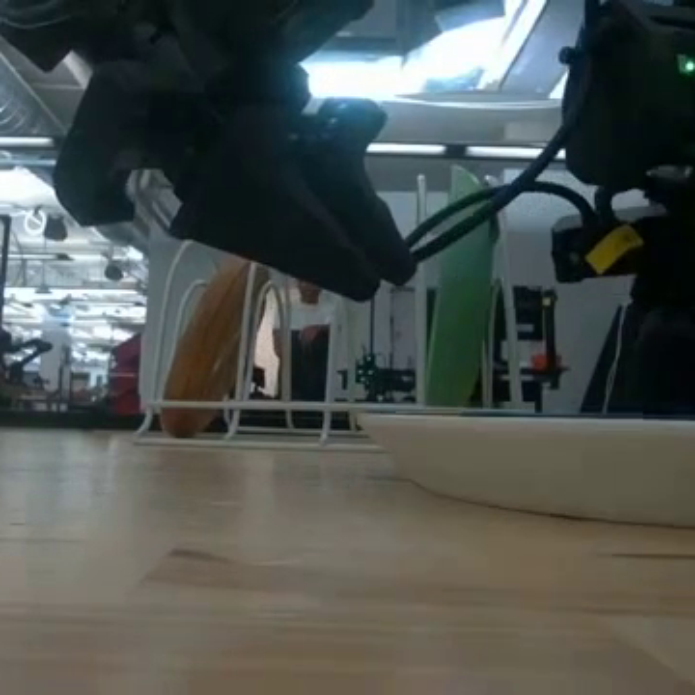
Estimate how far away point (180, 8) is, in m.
0.247
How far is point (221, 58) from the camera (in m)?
0.239
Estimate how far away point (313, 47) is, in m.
0.270
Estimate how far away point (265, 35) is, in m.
0.241
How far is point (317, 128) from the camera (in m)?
0.317
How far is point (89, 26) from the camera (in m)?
0.269
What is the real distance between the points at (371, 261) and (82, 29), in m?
0.161
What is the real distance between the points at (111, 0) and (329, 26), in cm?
9.2
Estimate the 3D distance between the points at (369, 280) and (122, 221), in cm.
9.5
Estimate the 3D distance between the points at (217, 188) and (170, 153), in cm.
2.1
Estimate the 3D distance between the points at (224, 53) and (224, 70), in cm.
0.7
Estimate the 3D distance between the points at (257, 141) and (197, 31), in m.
0.055
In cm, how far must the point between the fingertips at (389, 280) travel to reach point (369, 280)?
2.1
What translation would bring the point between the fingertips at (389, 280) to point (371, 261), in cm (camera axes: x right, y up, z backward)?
-0.5, 1.1, -2.1
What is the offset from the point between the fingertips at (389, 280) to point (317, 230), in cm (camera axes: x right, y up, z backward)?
-3.0, 1.7, 2.2
